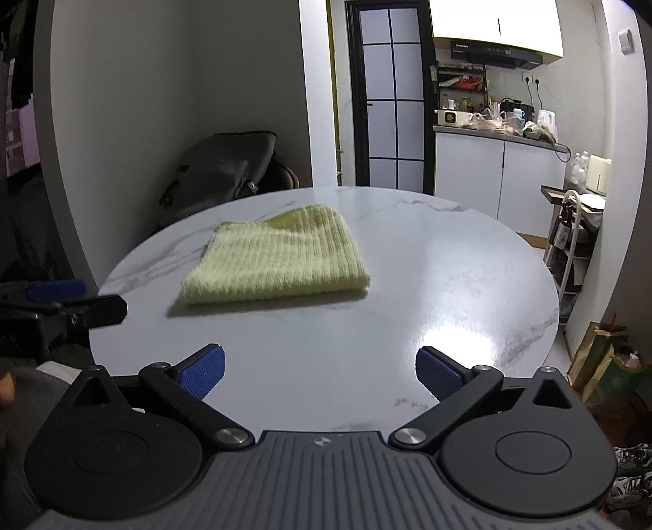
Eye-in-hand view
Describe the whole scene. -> A folded pale yellow-green cloth lies on a round white marble-look table, with a black gripper with blue pads in the foreground. Behind the table are a dark chair, a black-framed door with frosted panes, and a kitchen area with white cabinets. Paper bags and shoes sit on the right side.
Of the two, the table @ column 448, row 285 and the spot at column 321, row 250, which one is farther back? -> The spot at column 321, row 250
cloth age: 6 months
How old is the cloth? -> The cloth is 6 months old.
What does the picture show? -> A robot gripper faces a round table holding a folded cloth, with a kitchen area in the background.
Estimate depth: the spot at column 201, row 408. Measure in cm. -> 6.4 centimeters
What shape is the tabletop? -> Round
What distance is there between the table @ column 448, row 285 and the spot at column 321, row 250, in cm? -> 13.8 centimeters
